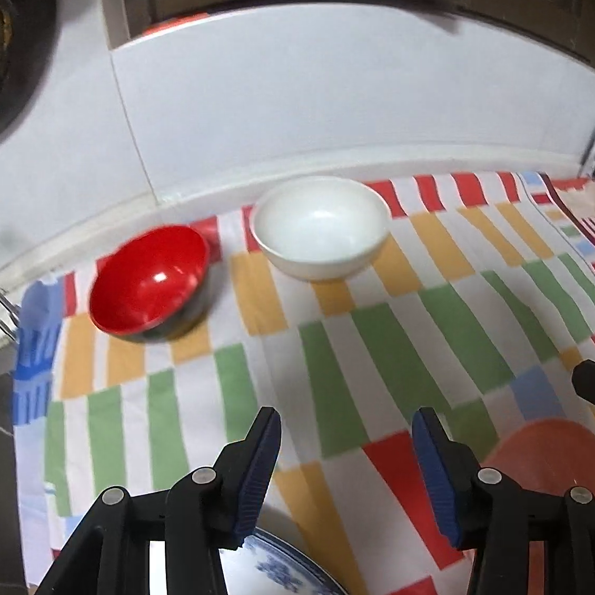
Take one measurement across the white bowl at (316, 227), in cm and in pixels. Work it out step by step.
True size ≈ 12.6 cm
Edges: (250, 228), (388, 228)
Size in pixels = 388 − 250 = 138 px
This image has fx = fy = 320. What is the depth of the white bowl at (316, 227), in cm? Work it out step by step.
Depth = focal length × true size / size in pixels = 320 × 12.6 / 138 = 29.2 cm
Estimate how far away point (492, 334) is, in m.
0.277
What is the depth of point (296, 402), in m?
0.241
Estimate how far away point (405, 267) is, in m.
0.318
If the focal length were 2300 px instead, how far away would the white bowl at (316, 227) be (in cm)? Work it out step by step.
Depth = focal length × true size / size in pixels = 2300 × 12.6 / 138 = 210.0 cm
